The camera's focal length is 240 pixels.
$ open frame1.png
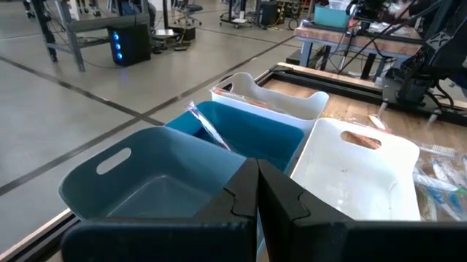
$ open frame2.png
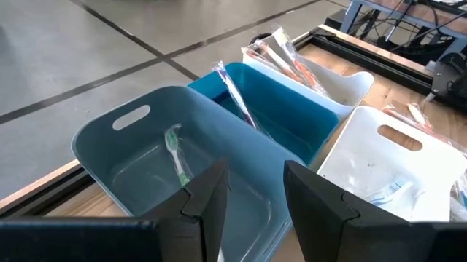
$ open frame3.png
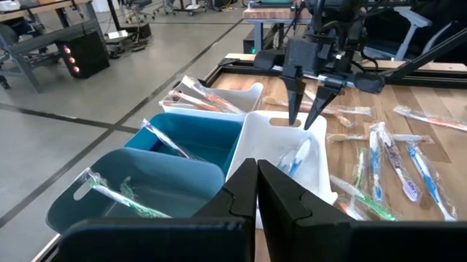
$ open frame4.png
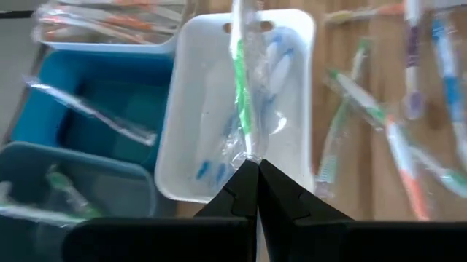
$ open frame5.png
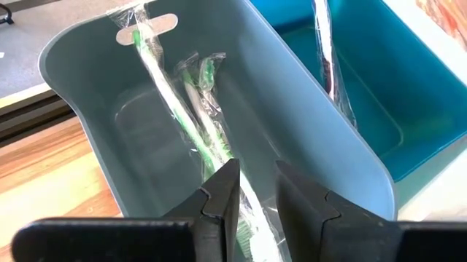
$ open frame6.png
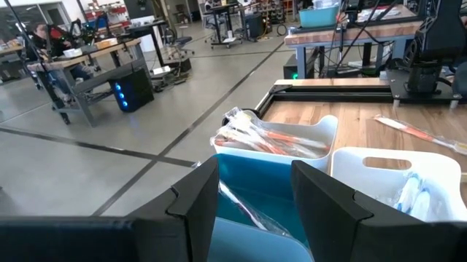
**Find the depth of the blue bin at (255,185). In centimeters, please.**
39.6

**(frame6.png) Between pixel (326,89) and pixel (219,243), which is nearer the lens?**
pixel (219,243)

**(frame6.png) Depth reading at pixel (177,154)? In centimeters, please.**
220.2

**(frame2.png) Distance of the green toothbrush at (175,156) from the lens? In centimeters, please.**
29.5

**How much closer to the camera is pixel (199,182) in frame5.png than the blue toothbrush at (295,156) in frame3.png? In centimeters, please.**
23.0

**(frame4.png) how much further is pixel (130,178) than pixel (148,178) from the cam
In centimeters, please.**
7.9

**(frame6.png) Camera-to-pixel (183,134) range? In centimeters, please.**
251.2

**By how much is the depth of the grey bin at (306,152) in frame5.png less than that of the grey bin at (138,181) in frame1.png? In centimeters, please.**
13.6

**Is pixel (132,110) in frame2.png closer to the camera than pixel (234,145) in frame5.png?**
no

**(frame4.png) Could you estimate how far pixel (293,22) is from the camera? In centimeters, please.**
24.0

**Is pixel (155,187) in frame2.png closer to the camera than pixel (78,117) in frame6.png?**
yes

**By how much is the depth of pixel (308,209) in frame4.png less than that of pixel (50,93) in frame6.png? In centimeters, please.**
319.6

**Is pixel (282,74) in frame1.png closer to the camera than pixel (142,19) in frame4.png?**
no

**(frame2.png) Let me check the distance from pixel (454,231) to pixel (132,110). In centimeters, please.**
26.8

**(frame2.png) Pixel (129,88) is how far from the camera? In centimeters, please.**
173.0

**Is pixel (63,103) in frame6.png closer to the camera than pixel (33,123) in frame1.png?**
no

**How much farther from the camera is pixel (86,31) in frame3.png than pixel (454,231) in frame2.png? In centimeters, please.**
300.2

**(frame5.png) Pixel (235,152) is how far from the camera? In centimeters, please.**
20.6

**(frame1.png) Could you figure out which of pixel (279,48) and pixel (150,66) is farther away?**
pixel (279,48)

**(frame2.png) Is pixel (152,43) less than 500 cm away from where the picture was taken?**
yes

